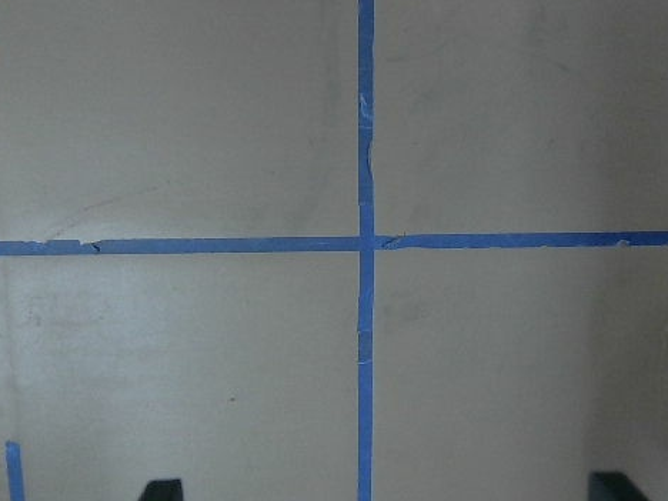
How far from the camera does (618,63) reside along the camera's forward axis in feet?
1.418

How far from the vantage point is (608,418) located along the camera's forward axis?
0.478 m

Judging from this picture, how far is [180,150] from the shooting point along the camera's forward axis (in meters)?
0.428

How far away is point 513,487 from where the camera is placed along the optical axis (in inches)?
19.09

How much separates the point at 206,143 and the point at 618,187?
27.6 cm

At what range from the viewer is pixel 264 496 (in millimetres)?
476

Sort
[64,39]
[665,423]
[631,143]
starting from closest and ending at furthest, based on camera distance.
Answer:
1. [64,39]
2. [631,143]
3. [665,423]

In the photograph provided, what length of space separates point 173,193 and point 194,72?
7.9cm

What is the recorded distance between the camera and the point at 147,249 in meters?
0.439

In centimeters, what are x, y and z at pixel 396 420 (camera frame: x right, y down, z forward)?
(4.4, 12.0, 47.0)

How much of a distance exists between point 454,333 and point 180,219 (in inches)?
7.94

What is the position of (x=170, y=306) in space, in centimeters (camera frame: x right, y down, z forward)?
(-11.0, 3.8, 44.7)

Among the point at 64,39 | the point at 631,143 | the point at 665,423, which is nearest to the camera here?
the point at 64,39

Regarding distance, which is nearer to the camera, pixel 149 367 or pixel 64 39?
pixel 64 39

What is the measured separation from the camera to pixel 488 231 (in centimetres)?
44.9

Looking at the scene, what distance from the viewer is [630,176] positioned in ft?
1.465

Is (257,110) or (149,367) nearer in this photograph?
(257,110)

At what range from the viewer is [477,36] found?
1.393ft

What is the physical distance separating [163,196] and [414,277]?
0.176m

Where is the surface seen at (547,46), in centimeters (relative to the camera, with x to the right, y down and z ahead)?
(13.7, -13.2, 42.8)

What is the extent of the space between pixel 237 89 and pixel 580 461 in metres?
0.357

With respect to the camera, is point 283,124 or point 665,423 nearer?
point 283,124

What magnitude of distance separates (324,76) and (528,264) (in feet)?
0.613
